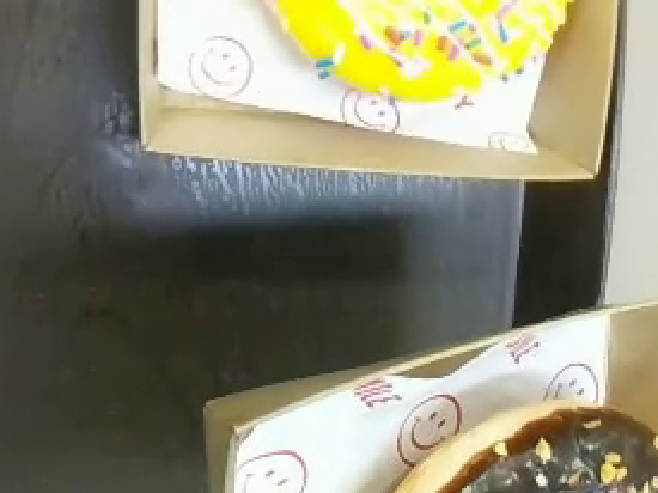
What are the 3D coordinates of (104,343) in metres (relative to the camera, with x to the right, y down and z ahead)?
(-0.068, 0.029, 0.255)

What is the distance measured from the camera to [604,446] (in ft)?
0.558

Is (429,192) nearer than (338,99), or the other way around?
(338,99)

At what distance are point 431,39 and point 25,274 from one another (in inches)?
5.26

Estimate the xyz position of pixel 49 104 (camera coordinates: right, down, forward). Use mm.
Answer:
(-79, -43, 239)

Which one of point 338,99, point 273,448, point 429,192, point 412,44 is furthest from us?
point 429,192

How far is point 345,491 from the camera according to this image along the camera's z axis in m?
0.163

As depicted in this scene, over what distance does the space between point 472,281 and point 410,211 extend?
0.106 feet

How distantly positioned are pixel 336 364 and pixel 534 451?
12.0 cm

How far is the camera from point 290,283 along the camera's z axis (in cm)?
26.8

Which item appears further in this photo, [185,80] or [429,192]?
[429,192]

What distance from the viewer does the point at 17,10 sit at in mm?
233

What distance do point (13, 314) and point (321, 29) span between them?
0.122 metres

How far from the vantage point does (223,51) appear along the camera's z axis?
0.785ft

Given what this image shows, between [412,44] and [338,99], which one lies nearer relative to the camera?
[412,44]

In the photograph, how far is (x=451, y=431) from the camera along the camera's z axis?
6.88 inches

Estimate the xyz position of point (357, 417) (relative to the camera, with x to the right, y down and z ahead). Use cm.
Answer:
(0.6, 3.2, 16.1)

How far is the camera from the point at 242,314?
0.266m

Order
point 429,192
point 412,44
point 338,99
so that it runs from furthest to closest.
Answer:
point 429,192 → point 338,99 → point 412,44

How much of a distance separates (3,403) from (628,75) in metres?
0.235

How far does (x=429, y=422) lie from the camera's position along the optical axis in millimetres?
171

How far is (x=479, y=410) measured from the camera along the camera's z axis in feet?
0.585
